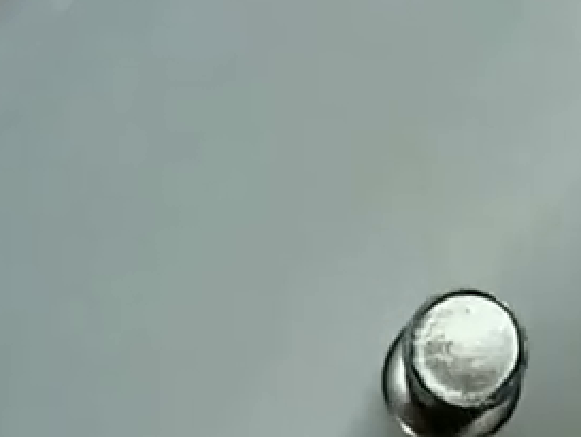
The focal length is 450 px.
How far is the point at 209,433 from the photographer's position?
129 mm

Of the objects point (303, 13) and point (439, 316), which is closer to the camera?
point (439, 316)

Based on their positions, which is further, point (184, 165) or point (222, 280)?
point (184, 165)

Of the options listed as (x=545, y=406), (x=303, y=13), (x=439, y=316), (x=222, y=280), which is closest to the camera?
(x=439, y=316)

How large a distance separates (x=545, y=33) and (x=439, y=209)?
0.10m

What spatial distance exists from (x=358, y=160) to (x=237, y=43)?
0.09 m

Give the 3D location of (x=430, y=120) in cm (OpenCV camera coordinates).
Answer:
(4.7, -3.6, 15.3)

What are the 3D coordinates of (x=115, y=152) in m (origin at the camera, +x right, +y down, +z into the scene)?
(-0.080, -0.034, 0.195)

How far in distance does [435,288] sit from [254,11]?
0.537 ft

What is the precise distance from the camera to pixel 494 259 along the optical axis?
0.410ft

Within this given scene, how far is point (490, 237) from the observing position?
0.421 feet

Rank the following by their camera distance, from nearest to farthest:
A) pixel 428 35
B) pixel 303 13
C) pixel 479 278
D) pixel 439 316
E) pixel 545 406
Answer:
pixel 439 316
pixel 545 406
pixel 479 278
pixel 428 35
pixel 303 13

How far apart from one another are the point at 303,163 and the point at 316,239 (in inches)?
1.19

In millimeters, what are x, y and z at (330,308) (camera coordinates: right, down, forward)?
(12, 27, 134)

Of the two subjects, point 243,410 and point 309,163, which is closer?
point 243,410

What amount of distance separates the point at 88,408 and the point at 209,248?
75mm

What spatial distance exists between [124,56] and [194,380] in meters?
0.18

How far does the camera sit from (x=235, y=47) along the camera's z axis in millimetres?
200

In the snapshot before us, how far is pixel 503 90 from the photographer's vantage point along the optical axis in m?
0.15

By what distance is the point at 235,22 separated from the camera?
0.21 m

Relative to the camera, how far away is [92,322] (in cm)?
16.2

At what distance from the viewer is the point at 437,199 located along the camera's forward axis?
139mm

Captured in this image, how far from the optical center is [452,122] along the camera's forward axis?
0.15 metres
